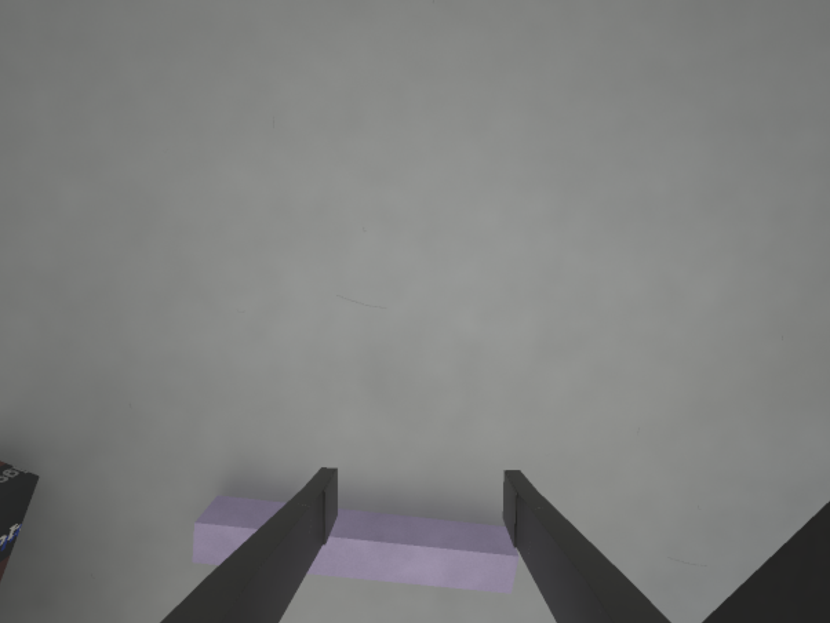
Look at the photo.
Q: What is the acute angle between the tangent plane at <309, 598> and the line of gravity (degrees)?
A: 90
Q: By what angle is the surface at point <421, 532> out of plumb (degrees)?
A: 0
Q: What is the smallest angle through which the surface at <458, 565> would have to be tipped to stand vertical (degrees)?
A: 90
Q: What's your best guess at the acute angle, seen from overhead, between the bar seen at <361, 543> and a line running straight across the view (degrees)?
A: 8
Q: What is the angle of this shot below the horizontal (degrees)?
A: 83
